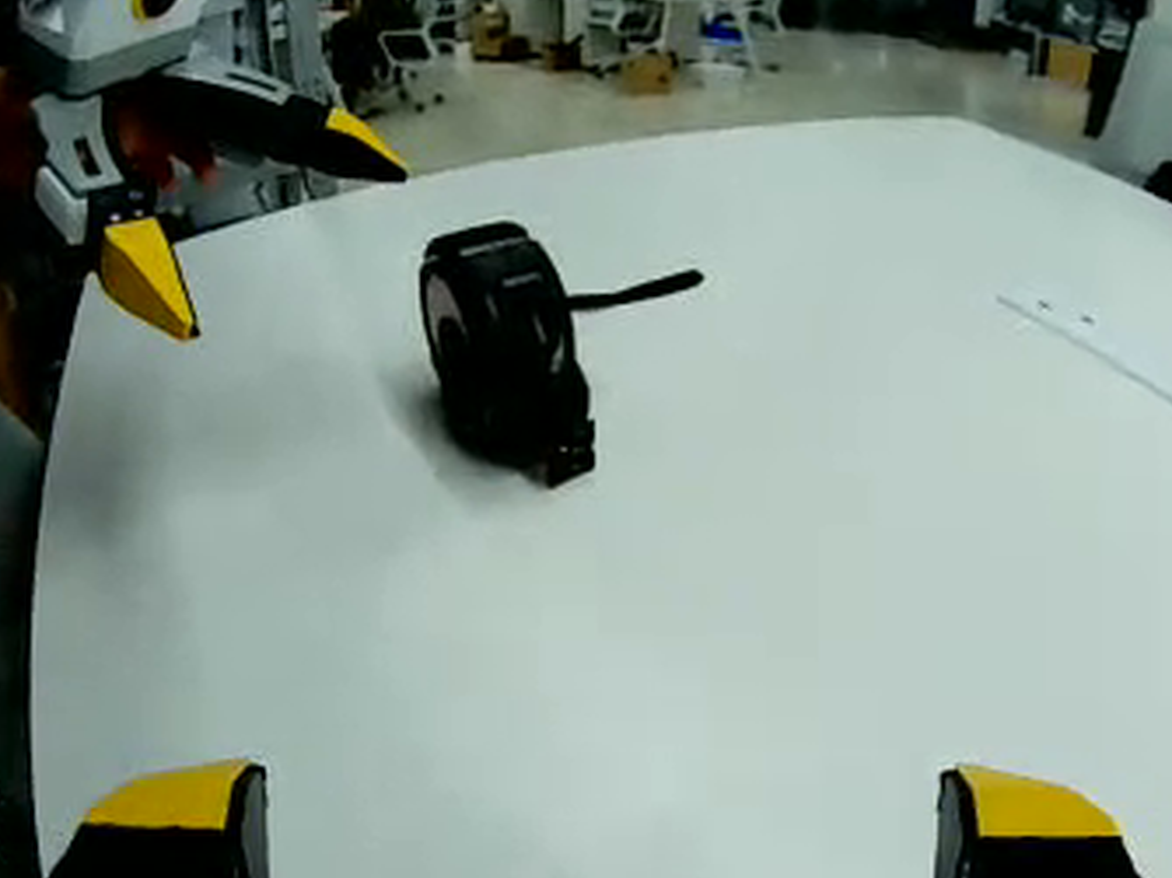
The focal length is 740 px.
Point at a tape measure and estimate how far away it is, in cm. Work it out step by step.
Position in the image: (509, 344)
Endpoints: (509, 467), (559, 277)
Apparent size = sqrt((559 - 509)**2 + (467 - 277)**2) = 196 px
True size ~ 8.2 cm
Distance = focal length * true size / apparent size = 740 * 8.2 / 196 = 31.0 cm
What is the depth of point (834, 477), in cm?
30.5
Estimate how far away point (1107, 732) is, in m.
0.19
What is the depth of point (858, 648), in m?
0.23
